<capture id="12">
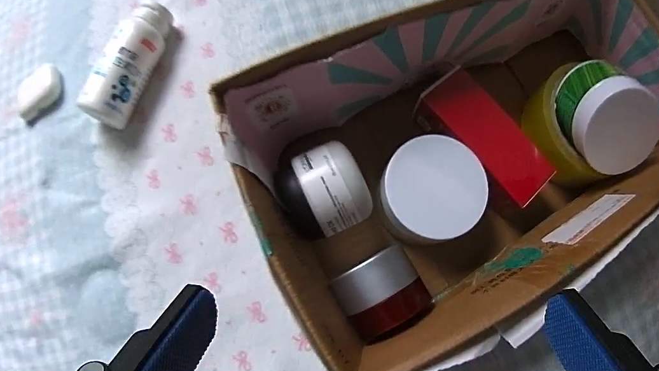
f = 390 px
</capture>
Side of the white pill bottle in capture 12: left.
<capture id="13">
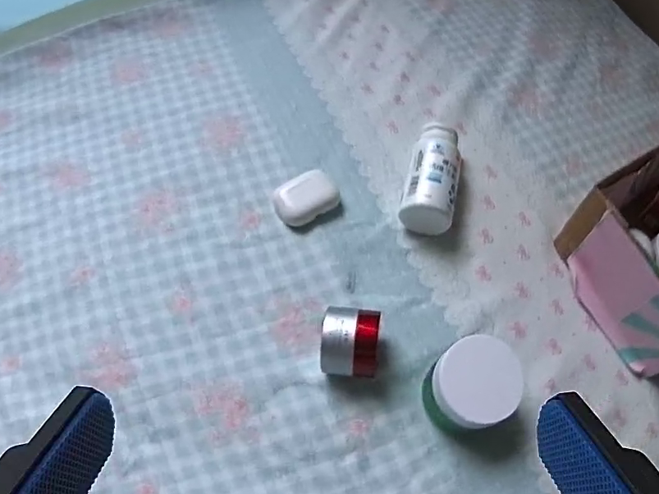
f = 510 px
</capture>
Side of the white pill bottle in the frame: right.
